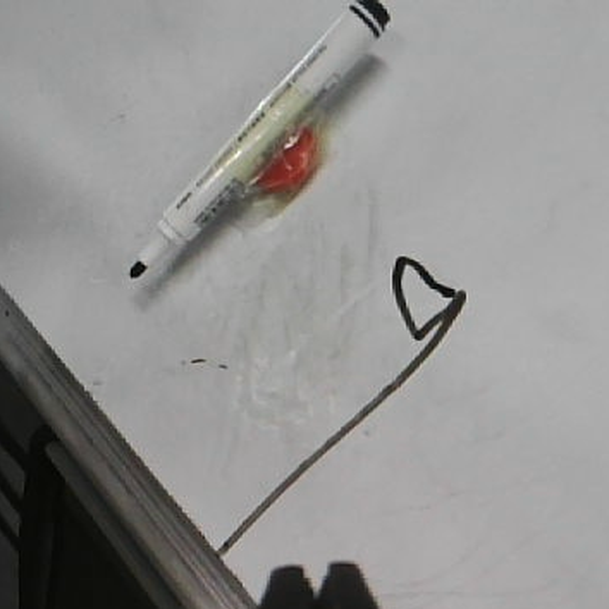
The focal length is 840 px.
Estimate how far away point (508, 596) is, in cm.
25.5
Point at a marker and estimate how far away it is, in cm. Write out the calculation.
Location: (276, 119)
Edges: (243, 128), (273, 155)
Apparent size = sqrt((273 - 243)^2 + (155 - 128)^2) = 40 px
True size: about 1.6 cm
Distance from the camera = focal length * true size / apparent size = 840 * 1.6 / 40 = 33.6 cm
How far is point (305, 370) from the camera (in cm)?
30.8
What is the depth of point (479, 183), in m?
0.300
